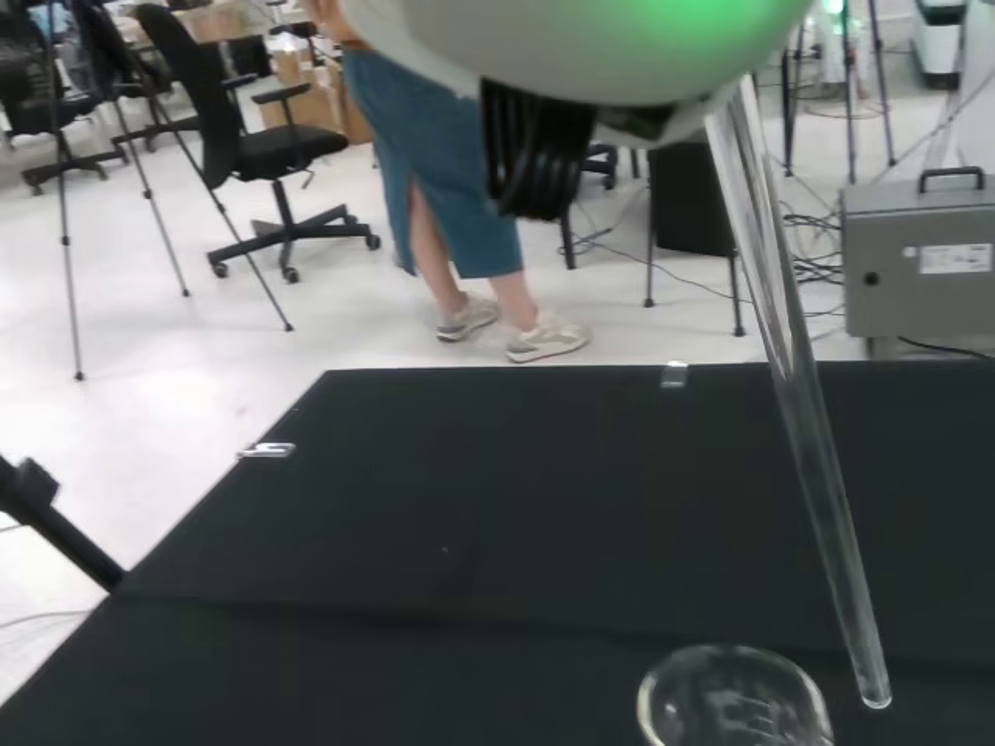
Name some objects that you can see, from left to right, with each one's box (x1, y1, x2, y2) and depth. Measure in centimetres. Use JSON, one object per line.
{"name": "black office chair", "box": [0, 14, 127, 194], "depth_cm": 537.1}
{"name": "black tripod", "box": [0, 457, 124, 592], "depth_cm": 64.8}
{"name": "black office chair", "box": [137, 5, 381, 283], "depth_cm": 331.9}
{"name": "cardboard box", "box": [261, 53, 372, 145], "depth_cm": 502.4}
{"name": "glass beaker", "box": [637, 647, 833, 746], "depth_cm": 39.4}
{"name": "gray metal box", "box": [843, 168, 995, 339], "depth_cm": 210.7}

